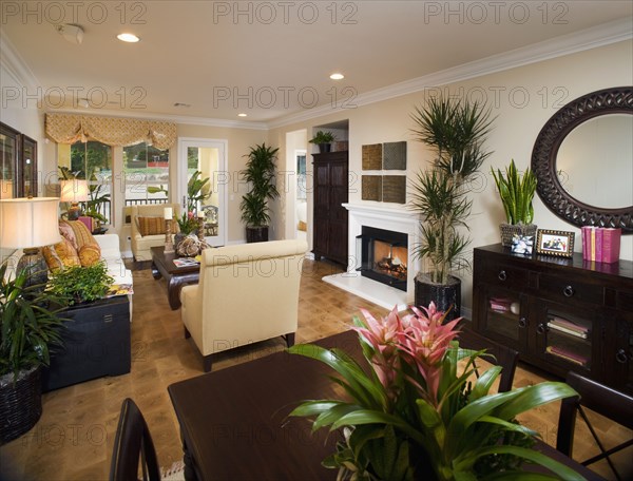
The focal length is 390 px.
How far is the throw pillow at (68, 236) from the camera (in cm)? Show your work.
Endpoints: (60, 220), (76, 249)
Physical size ≈ 34.8 cm
Size in the image = √((76 − 60)² + (249 − 220)²) = 33 px
Distance from the camera = focal length × physical size ÷ size in the image = 390 × 34.8 ÷ 33 = 411.3 cm
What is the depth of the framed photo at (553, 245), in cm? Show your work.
Endpoints: (536, 241), (574, 245)
Physical size ≈ 28.8 cm
Size in the image = √((574 − 536)² + (245 − 241)²) = 38 px
Distance from the camera = focal length × physical size ÷ size in the image = 390 × 28.8 ÷ 38 = 295.6 cm
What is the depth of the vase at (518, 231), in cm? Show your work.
Endpoints: (500, 235), (536, 235)
Physical size ≈ 29.6 cm
Size in the image = 536 − 500 = 36 px
Distance from the camera = focal length × physical size ÷ size in the image = 390 × 29.6 ÷ 36 = 320.7 cm
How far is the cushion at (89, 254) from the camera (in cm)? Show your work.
Endpoints: (77, 254), (101, 254)
Physical size ≈ 23.3 cm
Size in the image = 101 − 77 = 24 px
Distance from the camera = focal length × physical size ÷ size in the image = 390 × 23.3 ÷ 24 = 378.6 cm
